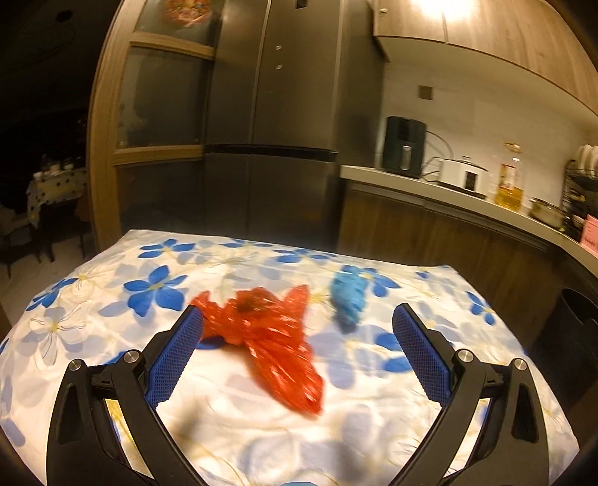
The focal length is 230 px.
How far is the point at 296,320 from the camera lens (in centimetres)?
18.4

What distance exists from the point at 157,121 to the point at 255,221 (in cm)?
74.2

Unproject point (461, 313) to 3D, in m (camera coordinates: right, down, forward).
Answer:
(0.268, 0.113, 0.296)

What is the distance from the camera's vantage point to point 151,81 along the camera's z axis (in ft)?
2.416

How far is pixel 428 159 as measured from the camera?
108.8 centimetres

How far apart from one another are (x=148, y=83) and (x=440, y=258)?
1512mm

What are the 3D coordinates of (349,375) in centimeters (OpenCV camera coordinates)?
(4.7, 11.9, 18.3)

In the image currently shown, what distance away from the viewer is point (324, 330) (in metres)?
0.238

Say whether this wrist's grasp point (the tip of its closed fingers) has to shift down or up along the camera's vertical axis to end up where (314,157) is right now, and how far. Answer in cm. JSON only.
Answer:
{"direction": "up", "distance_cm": 34.8}

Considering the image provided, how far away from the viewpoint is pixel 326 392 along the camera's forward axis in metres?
0.165

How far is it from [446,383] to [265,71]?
3.481 ft

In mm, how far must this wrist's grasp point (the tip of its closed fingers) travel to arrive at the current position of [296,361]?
61

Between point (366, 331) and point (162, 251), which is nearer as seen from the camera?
point (366, 331)

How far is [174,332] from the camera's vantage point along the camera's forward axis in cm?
8.1

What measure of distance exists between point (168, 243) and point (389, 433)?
44.5 centimetres

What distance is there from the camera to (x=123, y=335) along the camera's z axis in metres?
0.172

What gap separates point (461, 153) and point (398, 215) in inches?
28.04

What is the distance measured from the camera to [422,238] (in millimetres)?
786

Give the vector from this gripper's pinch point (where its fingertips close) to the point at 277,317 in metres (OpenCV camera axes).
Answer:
(-0.016, 0.024, 0.050)

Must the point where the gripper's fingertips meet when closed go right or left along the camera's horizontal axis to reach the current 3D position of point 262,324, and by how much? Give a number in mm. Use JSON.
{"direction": "left", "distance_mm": 27}

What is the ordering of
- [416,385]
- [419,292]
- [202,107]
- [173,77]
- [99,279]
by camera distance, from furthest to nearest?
[202,107], [173,77], [419,292], [99,279], [416,385]

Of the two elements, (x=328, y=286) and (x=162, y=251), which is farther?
(x=162, y=251)

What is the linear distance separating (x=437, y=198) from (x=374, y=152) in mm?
644

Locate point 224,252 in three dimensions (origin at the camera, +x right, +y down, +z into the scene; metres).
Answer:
(-0.127, 0.014, 0.390)

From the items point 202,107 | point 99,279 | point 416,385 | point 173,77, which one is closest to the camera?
point 416,385

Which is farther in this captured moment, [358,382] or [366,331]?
[366,331]

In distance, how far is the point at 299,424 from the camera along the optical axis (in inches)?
5.32
